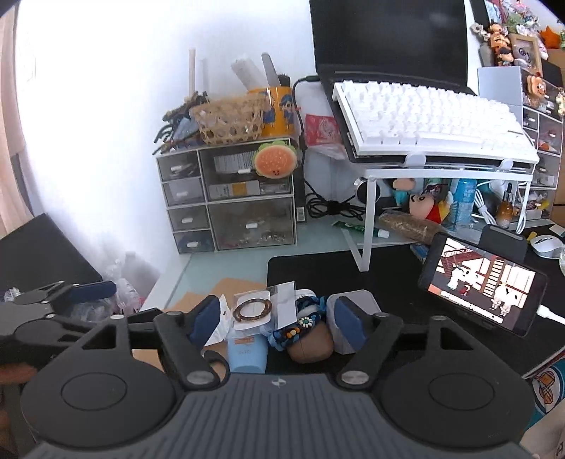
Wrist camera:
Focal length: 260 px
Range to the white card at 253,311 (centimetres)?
26.8 centimeters
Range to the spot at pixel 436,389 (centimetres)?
4.6 centimeters
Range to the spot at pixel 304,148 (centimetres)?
45.7 centimeters
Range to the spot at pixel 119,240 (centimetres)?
62.7 centimeters
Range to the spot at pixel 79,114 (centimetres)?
46.0 centimeters
